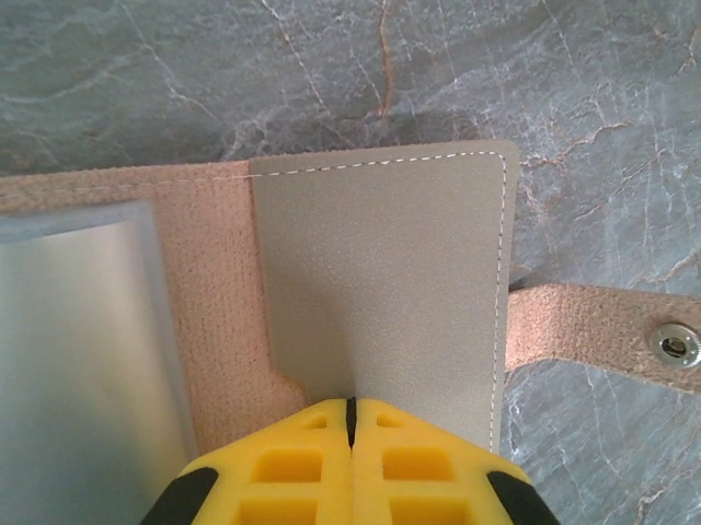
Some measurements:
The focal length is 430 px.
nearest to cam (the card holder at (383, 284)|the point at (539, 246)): card holder at (383, 284)
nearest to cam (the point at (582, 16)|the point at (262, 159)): point at (262, 159)
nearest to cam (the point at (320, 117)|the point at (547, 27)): point at (320, 117)
